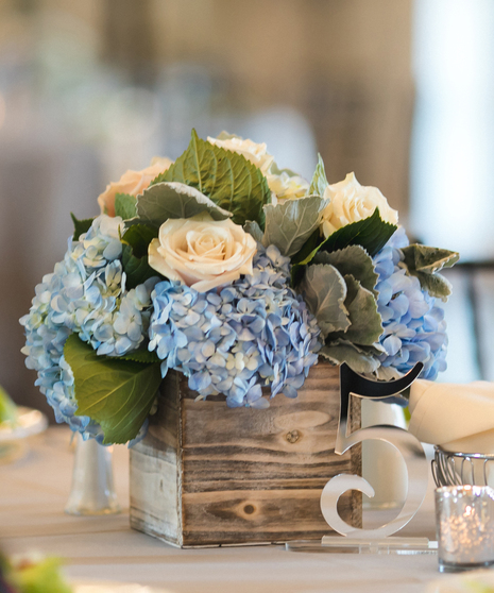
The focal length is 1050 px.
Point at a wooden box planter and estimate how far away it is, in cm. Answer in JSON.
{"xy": [241, 466], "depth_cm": 85.4}
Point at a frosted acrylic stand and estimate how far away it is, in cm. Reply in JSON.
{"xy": [362, 486], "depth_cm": 84.6}
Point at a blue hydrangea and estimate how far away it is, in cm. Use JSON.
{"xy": [84, 315], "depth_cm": 82.7}
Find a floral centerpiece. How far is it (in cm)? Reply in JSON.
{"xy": [228, 290], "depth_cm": 80.7}
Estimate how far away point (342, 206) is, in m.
0.862
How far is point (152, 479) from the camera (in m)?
0.892
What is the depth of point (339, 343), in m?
0.860
